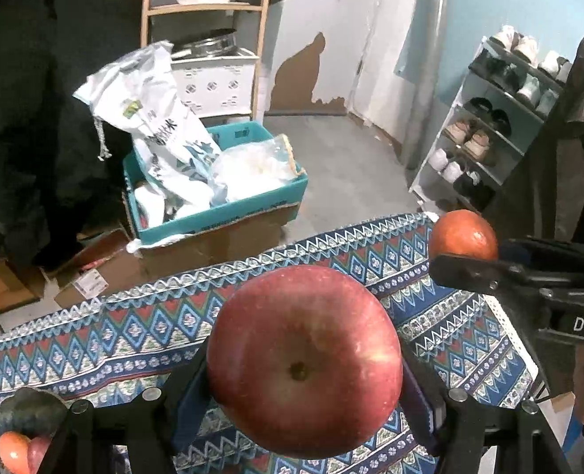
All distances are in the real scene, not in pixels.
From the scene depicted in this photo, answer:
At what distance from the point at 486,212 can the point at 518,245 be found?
801 mm

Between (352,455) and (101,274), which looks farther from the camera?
(101,274)

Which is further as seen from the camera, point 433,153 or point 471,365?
point 433,153

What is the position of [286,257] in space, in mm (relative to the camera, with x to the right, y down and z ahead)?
(-7, 28, 370)

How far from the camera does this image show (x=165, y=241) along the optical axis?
0.436 metres

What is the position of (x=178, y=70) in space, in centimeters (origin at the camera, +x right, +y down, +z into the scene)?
(-26.1, -39.2, 50.3)

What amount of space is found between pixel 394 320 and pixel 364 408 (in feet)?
1.096

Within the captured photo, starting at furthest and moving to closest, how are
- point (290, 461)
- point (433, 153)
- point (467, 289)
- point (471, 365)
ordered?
1. point (433, 153)
2. point (471, 365)
3. point (290, 461)
4. point (467, 289)

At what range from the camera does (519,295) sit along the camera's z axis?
86 mm

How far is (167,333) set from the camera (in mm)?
282

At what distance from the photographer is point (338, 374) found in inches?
2.69

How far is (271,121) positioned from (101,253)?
4.014 ft

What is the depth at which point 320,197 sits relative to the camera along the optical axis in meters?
1.103

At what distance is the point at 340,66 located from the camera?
148.6cm

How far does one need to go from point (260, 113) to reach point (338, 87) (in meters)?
0.863

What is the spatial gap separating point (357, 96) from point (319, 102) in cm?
27.8

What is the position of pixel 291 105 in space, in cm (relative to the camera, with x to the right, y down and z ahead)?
(-1.2, -84.6, 160.1)

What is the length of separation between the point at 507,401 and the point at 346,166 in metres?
1.214

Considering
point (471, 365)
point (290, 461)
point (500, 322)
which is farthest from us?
point (500, 322)

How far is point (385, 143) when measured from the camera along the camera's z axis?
1609mm

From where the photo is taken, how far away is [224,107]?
63.7cm

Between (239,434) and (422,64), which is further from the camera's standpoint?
(422,64)

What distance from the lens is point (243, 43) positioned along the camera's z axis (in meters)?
0.682
